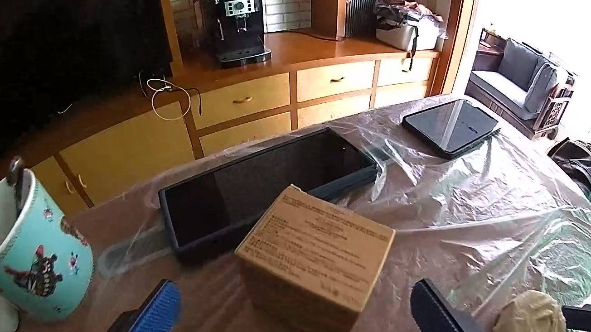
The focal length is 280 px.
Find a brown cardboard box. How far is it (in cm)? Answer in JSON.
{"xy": [315, 256], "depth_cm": 11.0}
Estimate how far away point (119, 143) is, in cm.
92.1
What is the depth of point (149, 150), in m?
1.02
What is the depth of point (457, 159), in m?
0.23
